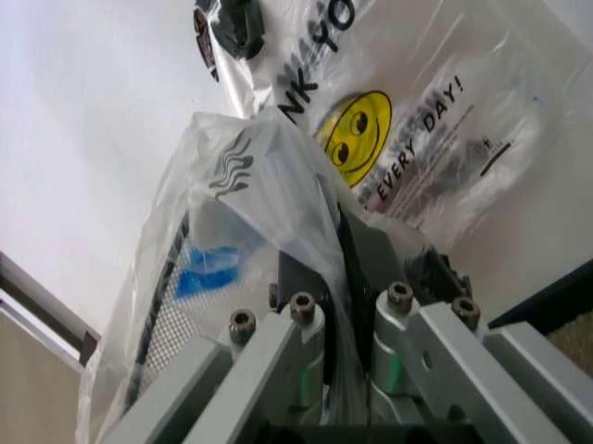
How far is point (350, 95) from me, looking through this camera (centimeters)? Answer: 36.2cm
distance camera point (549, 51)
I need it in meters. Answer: 0.290m
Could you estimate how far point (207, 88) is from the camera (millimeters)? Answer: 424mm
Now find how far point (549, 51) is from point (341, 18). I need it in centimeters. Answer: 20.4cm
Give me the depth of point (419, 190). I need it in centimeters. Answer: 36.8cm
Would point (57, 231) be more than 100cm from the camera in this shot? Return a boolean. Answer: False
